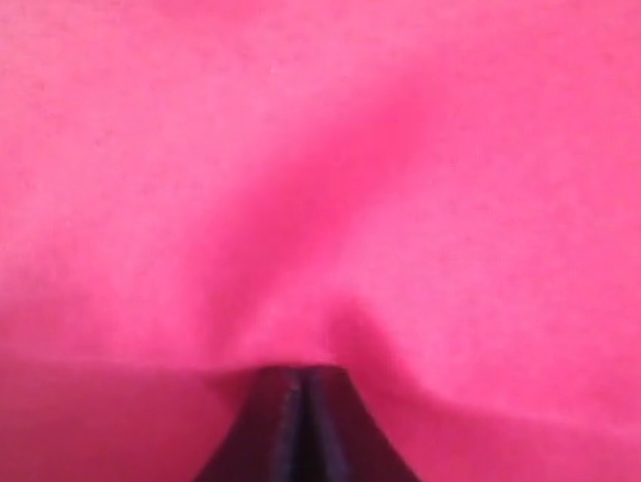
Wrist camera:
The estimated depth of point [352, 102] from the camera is 11.6 cm.
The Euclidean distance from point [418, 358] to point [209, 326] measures 3.3 cm.
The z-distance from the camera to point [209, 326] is 11.7 cm.
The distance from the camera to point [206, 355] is 11.7 cm.
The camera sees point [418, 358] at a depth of 11.6 cm.
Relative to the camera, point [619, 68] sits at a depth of 11.5 cm.
